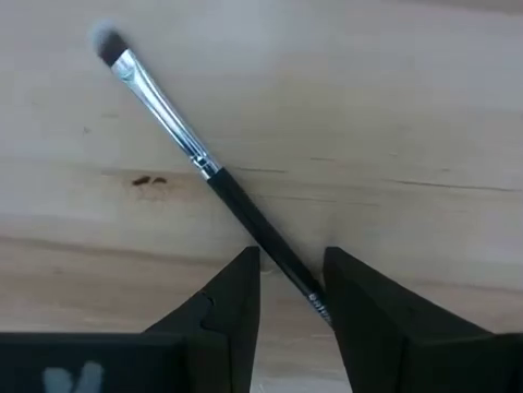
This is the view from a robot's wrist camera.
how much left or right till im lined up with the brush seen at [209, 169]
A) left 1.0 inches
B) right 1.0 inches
A
